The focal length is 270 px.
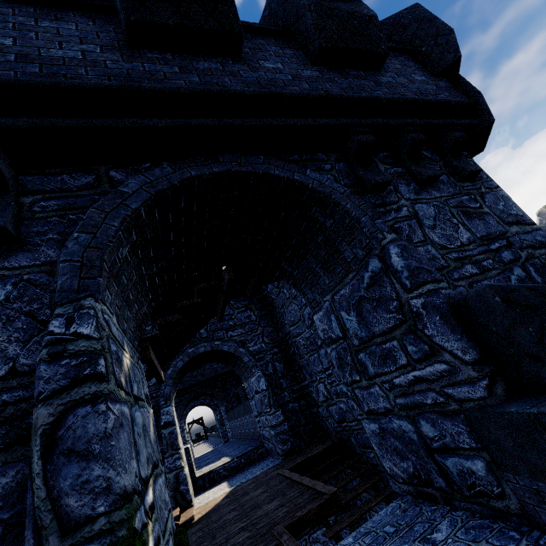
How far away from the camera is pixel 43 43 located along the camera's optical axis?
9.07 ft

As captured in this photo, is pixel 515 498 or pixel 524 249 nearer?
pixel 515 498

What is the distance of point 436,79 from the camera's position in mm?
5094

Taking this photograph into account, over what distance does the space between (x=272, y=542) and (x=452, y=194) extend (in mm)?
5826

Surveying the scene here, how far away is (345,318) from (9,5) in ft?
17.7

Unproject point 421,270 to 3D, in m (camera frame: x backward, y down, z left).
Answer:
(-2.88, -0.03, -1.56)

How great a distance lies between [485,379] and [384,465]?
2.41m

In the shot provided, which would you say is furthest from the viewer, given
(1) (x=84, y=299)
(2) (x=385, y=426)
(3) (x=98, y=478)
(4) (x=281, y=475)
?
(4) (x=281, y=475)

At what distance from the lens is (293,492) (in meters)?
5.54

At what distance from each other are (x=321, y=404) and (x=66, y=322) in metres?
8.71

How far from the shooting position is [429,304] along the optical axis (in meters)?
2.75

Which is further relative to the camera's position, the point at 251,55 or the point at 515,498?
the point at 251,55

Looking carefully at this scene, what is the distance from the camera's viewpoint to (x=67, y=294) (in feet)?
6.70

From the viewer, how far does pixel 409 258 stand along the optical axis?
292 centimetres

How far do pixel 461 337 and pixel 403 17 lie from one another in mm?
6723

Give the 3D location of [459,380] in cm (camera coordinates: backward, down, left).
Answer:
(-260, 103, -177)

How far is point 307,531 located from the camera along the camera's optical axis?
8.02 m

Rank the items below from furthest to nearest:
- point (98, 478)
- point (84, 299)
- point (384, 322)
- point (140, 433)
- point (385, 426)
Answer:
point (385, 426) > point (384, 322) > point (140, 433) > point (84, 299) > point (98, 478)

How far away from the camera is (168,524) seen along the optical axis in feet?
8.72

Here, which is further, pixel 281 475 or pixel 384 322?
pixel 281 475

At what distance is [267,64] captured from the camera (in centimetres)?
374

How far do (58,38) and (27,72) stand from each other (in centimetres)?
73

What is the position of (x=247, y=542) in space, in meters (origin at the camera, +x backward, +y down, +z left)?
(-4.31, 4.25, 0.40)
